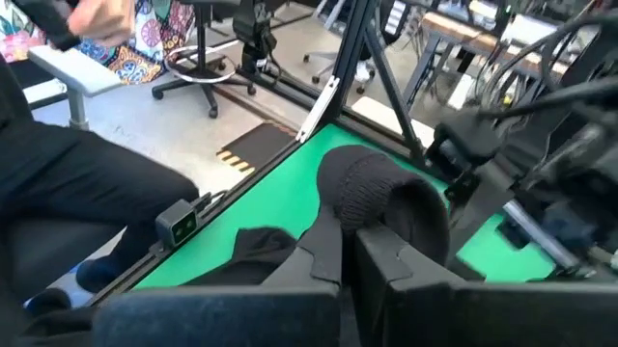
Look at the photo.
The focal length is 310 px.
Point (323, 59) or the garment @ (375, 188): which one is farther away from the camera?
point (323, 59)

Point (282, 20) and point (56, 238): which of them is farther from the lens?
point (282, 20)

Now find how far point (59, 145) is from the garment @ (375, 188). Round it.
0.9 m

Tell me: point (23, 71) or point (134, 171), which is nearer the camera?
point (134, 171)

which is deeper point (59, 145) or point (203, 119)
point (203, 119)

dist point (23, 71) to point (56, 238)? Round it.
1.5 m

